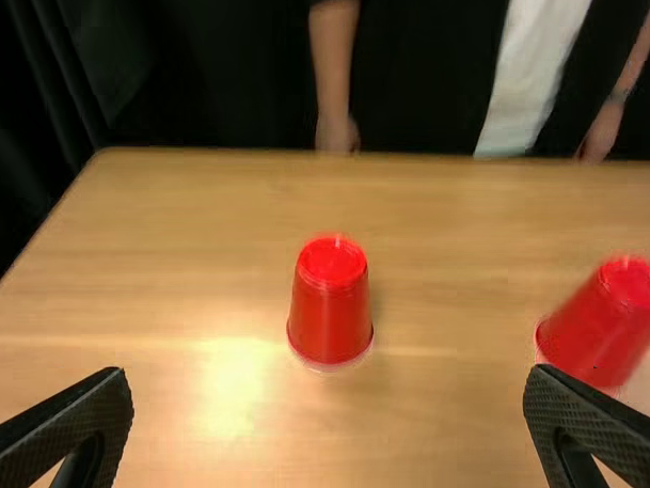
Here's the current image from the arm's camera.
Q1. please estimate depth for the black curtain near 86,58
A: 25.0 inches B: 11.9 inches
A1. A

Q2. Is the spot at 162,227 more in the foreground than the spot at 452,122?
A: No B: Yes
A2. B

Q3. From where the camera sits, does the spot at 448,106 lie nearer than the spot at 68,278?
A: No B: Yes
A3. A

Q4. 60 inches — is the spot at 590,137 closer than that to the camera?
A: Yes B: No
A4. A

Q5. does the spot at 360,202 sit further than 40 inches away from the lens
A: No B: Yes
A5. A

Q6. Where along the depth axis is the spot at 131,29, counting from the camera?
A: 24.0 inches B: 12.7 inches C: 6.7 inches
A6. A

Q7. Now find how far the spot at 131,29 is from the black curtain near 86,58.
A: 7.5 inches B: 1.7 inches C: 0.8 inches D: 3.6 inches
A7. D

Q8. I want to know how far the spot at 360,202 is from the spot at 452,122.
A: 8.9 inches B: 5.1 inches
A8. A

